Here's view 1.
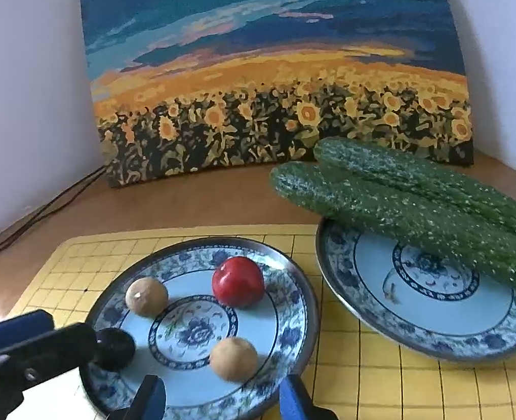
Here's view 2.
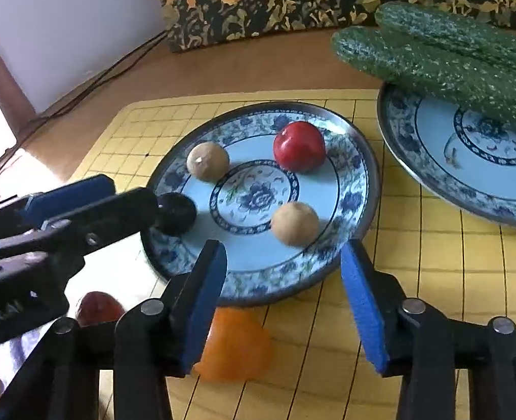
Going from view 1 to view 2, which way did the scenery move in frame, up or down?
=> up
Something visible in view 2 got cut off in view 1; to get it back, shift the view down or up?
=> down
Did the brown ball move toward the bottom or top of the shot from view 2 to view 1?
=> bottom
